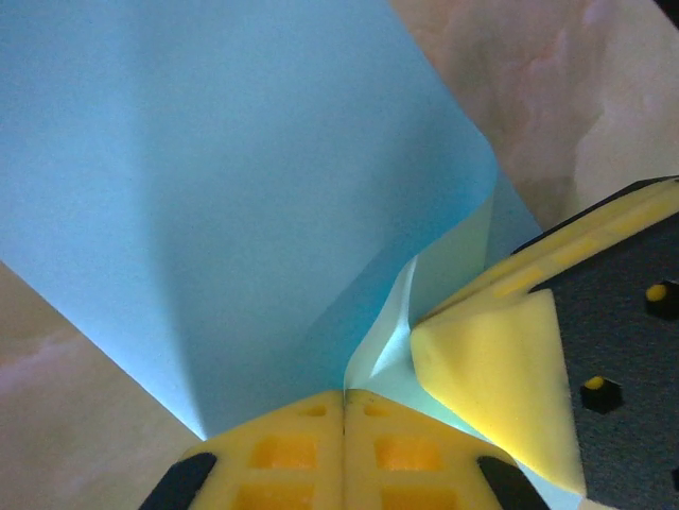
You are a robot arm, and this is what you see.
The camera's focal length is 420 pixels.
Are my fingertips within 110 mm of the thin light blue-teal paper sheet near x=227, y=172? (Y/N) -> Y.
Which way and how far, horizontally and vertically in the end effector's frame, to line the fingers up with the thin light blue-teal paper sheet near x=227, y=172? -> 25 mm left; 45 mm up.
